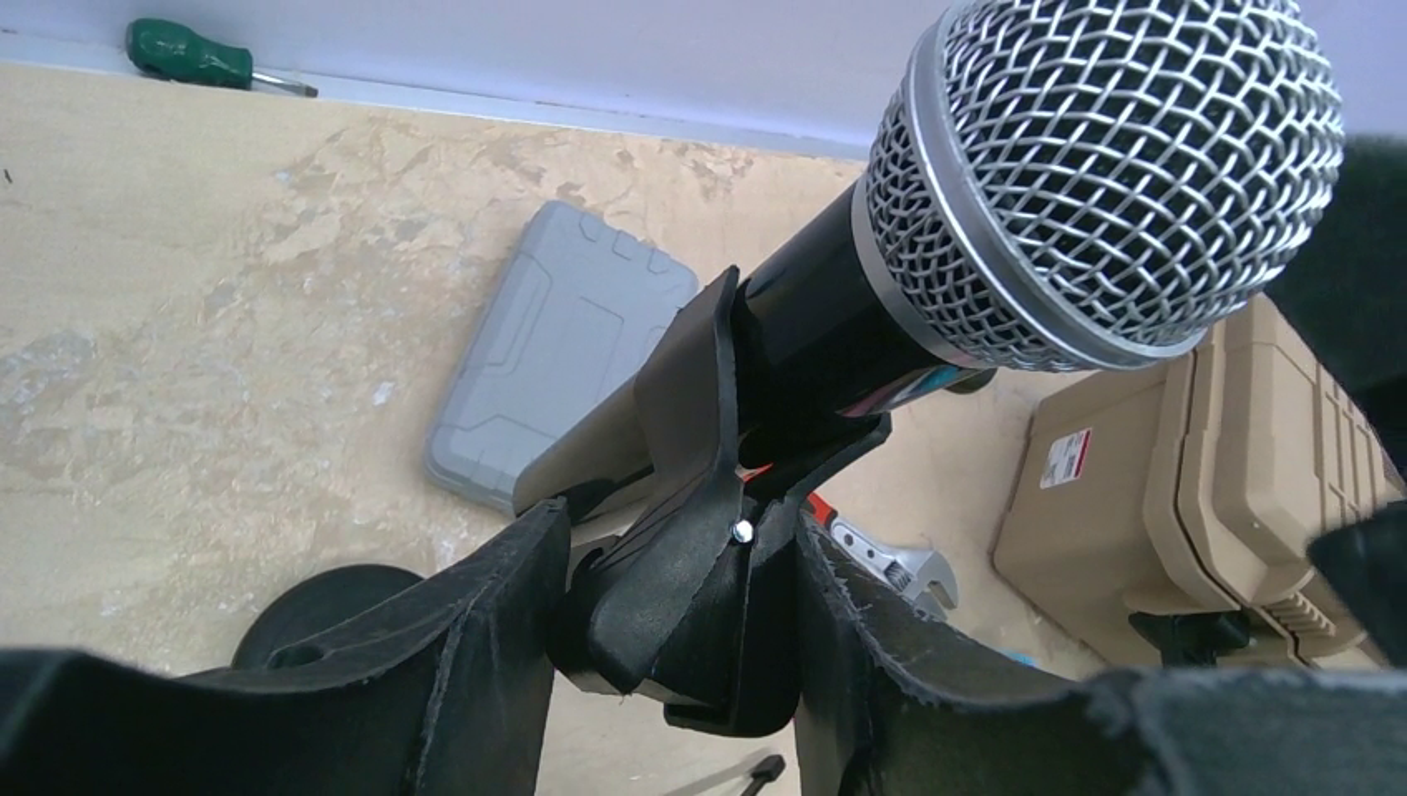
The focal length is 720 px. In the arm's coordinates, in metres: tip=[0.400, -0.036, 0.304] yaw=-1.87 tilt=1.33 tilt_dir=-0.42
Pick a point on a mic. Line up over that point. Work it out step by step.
Mic: pixel (1087, 198)
Spot straight below the gripper: (676, 521)
Gap right in the image ≈ 0.008 m
Gap up in the image ≈ 0.013 m
Image right, in the arm's axes = (cos(yaw), sin(yaw)) = (cos(-1.87), sin(-1.87)) = (-0.295, -0.956)
Image up, in the arm's axes = (-sin(yaw), cos(yaw)) = (0.956, -0.295)
Move = gap right × image right + gap up × image up = 0.008 × (-0.295, -0.956) + 0.013 × (0.956, -0.295) = (0.010, -0.011) m
Target = tip + move = (0.400, -0.036) + (0.010, -0.011) = (0.410, -0.047) m
Distance to move = √(0.010² + (-0.011)²) = 0.015 m
Lined up before the move (within 0.02 m)? 0.015 < 0.02, so yes
